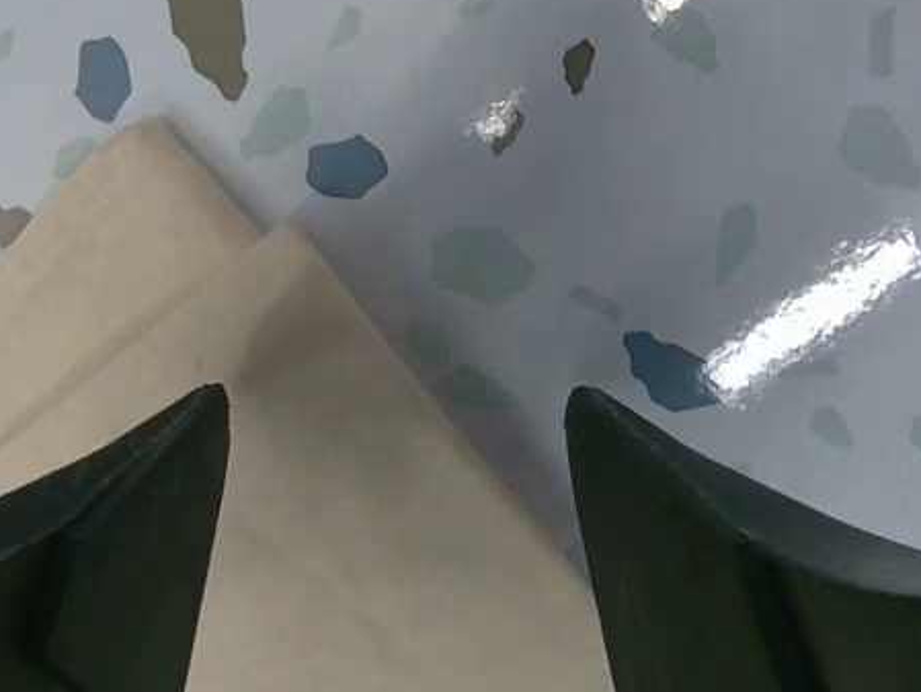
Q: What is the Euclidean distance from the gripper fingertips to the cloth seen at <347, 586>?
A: 5.7cm
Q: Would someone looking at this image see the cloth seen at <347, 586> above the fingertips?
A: no
